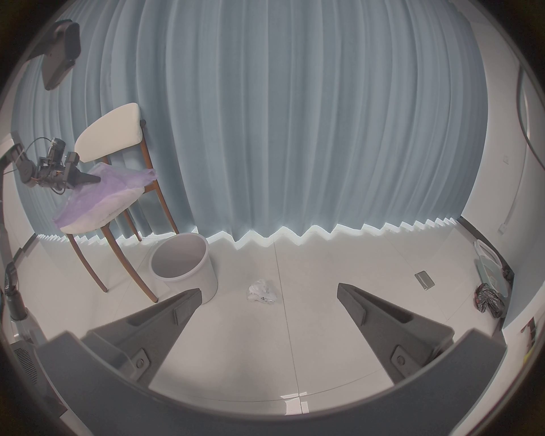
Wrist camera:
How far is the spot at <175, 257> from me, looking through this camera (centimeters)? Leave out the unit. 55.7
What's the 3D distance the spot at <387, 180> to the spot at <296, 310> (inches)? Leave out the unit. 32.4
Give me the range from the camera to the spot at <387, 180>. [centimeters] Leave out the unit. 69.0
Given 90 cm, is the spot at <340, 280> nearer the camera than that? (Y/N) Y
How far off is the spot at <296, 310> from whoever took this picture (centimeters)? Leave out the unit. 51.9
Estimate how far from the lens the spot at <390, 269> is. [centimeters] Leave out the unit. 63.2
